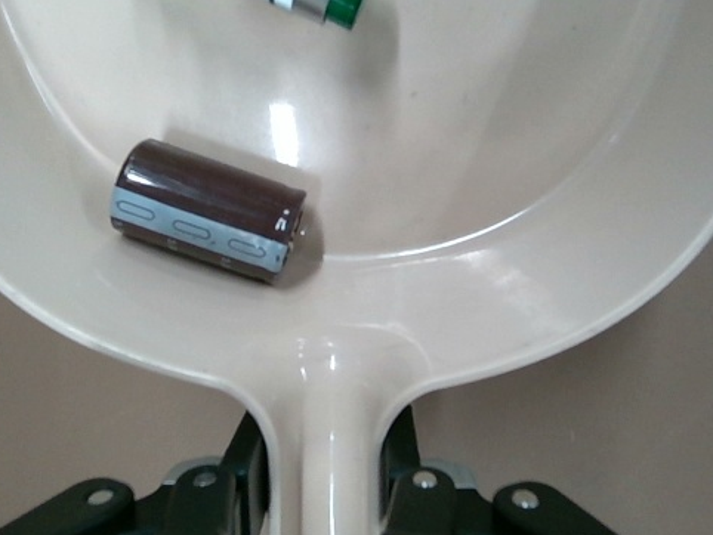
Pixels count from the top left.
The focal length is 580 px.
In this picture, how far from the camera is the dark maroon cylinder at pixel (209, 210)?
241 mm.
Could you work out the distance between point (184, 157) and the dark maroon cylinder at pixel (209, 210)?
24 mm.
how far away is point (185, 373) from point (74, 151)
113 mm.
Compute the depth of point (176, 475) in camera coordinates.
127 mm.
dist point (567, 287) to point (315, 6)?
151 mm.
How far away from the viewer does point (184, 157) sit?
235 mm.
